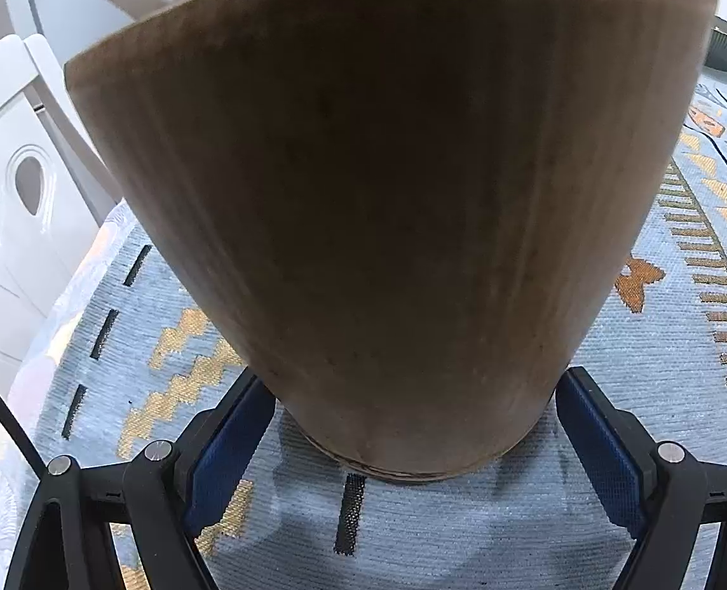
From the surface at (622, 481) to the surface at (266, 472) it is 0.105 m.
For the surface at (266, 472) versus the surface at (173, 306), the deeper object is the surface at (173, 306).
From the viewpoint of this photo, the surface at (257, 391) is 0.106 m away.
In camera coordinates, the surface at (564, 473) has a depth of 0.104 m.
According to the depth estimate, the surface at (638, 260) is 0.146 m from the camera.
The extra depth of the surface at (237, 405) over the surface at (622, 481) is 0.032 m.
